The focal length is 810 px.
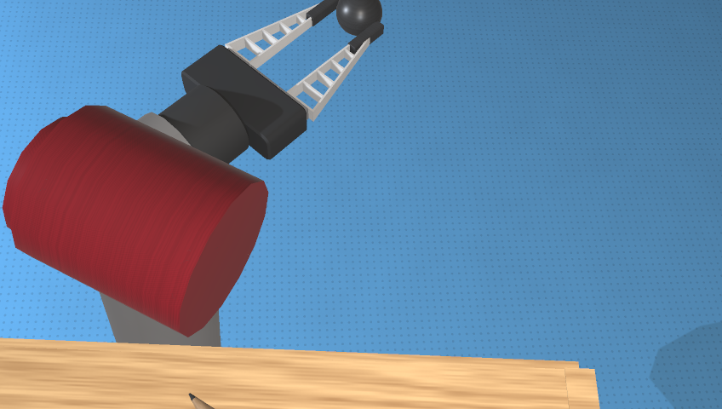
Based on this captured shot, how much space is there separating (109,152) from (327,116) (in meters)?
0.635

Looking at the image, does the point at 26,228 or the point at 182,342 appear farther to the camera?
the point at 182,342

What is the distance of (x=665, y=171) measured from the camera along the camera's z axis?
1.076m

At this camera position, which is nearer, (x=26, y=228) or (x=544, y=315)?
(x=26, y=228)

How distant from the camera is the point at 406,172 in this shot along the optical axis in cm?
103.8

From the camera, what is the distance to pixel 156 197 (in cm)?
43.8

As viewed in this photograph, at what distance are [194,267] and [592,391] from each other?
211 mm

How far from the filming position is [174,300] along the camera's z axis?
1.432 ft

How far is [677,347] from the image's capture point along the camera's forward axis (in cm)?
95.4

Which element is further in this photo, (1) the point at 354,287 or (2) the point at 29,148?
(1) the point at 354,287

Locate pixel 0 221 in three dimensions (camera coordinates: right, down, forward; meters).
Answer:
(-0.426, 0.021, 0.953)

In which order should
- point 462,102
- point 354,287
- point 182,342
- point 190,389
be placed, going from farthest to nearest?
1. point 462,102
2. point 354,287
3. point 182,342
4. point 190,389

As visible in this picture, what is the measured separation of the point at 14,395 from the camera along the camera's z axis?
0.356 meters

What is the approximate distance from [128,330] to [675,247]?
0.736m

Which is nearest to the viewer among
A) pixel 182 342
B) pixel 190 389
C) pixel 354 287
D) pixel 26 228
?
pixel 190 389

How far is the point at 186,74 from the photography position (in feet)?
2.226

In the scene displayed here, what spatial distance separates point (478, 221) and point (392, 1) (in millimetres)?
375

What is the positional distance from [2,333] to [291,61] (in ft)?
1.651

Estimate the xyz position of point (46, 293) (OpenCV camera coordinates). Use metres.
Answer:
(-0.357, 0.101, 0.915)

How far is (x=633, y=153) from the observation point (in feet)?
3.562

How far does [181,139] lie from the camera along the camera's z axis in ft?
2.030

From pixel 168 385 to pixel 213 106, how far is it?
320 mm

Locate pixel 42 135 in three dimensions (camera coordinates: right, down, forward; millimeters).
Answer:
(-234, -51, 594)
